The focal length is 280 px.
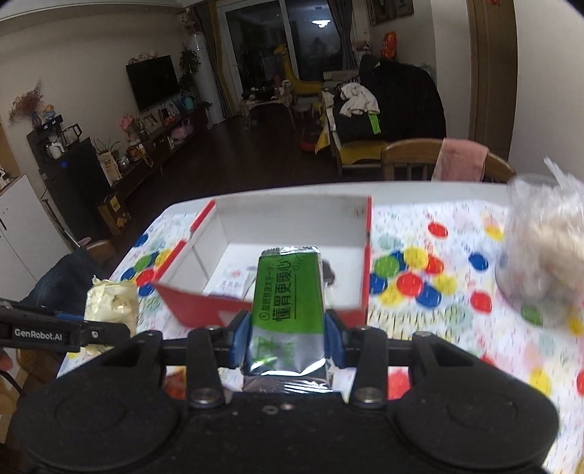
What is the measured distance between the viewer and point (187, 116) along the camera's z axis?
362.7 centimetres

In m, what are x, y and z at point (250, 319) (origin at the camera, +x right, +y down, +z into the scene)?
(-0.022, 0.042, 0.138)

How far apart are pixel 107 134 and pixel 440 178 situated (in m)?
3.155

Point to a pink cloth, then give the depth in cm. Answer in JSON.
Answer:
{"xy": [455, 161], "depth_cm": 73.2}

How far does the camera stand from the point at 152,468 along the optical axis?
31mm

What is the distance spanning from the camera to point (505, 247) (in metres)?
0.344

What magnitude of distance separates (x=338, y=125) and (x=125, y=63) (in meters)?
2.841

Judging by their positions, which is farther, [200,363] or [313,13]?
[313,13]

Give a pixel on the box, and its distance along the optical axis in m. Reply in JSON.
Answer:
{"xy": [210, 300], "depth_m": 0.313}

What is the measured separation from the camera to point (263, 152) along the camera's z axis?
9.513ft

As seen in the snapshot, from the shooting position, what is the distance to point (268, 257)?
0.185 m

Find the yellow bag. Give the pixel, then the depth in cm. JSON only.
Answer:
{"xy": [111, 306], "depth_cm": 19.0}

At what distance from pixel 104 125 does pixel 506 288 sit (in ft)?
11.224

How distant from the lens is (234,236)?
1.766ft

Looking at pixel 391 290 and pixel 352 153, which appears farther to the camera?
pixel 352 153

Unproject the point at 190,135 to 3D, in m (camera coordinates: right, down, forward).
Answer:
(-1.470, -1.490, 3.669)

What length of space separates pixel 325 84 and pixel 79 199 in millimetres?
3821

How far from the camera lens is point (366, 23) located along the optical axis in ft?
11.008

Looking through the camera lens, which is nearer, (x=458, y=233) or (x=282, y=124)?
(x=458, y=233)

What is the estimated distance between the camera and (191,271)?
42.6cm
